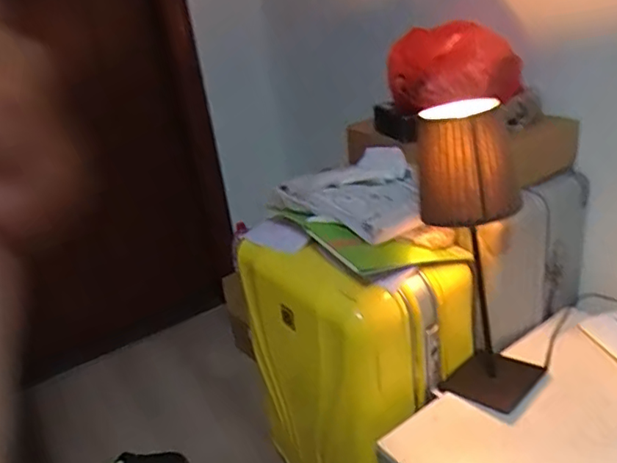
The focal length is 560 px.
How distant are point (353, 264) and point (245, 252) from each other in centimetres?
27.8

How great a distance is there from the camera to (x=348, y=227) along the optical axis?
931 mm

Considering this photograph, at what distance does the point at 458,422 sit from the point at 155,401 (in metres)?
0.918

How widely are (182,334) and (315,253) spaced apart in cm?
98.1

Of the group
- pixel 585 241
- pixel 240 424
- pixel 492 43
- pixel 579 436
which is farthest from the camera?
pixel 240 424

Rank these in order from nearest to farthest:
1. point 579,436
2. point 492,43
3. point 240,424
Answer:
point 579,436
point 492,43
point 240,424

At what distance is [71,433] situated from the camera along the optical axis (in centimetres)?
141.9

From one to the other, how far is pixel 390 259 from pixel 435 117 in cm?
22.9

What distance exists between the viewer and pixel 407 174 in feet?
3.390

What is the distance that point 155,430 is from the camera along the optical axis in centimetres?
142.1

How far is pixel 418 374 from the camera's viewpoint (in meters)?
0.893

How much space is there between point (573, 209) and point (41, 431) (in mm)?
1352

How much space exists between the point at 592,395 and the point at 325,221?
499 mm

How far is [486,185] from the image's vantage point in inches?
29.59

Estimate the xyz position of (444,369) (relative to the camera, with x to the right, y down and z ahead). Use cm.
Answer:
(23.7, 24.1, 97.9)

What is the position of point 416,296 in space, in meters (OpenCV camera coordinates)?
(0.166, 0.100, 0.862)

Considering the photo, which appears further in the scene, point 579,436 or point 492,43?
point 492,43

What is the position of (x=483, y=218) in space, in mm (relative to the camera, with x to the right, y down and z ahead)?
(243, -18, 774)

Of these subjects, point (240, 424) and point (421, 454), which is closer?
point (421, 454)

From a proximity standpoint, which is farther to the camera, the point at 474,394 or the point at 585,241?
the point at 585,241

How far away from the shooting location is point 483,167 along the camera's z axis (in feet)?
2.433

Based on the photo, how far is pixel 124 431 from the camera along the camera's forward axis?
4.643ft

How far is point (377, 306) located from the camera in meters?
0.842
